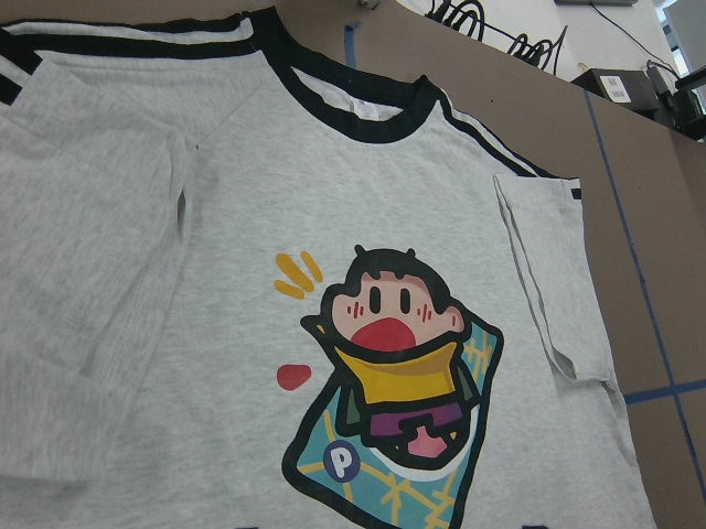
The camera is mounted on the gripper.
Q1. I'm trying to figure out if the spot at (399, 128) or the spot at (183, 141) is closer to the camera. Which?
A1. spot at (183, 141)

Q2. I'm trying to figure out if the spot at (146, 384) or the spot at (624, 511) is closer to the camera. Which?
A2. spot at (146, 384)

Q3. I'm trying to figure out if the spot at (440, 327) or the spot at (586, 374) is closer to the camera. Which?
A3. spot at (440, 327)

Q4. If you stretched a string from the spot at (198, 216) straight to the spot at (399, 128), how long would it be, in cm? Just the number.
A4. 20.5

Q5. Depth of the spot at (198, 216) from the viewer, in cm? Just the number.
A5. 30.7

Q6. How far do you reckon the spot at (146, 384) is from the spot at (624, 511), in cm? Just the number.
A6. 42.4

Q7. Could you work out the distance between the spot at (183, 141) and the spot at (586, 374), in cm? Just the number.
A7. 39.0

